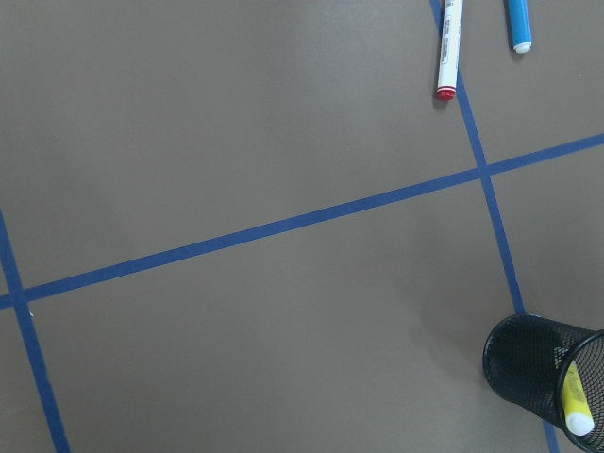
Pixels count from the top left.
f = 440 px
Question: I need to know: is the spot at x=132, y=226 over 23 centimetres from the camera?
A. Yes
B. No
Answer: A.

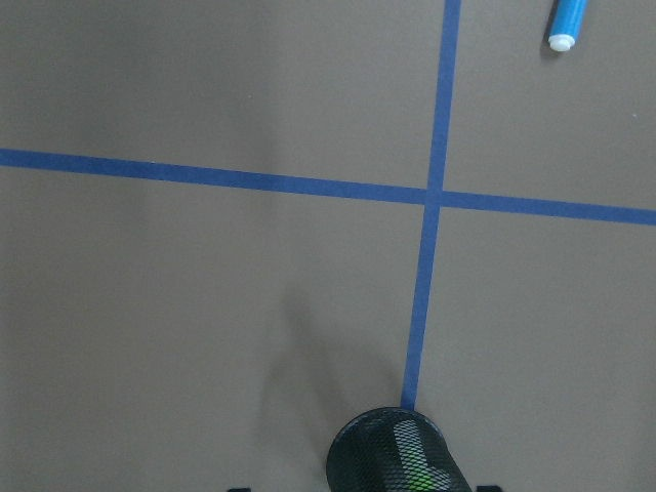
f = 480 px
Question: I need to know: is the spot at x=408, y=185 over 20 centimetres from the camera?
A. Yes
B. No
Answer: A.

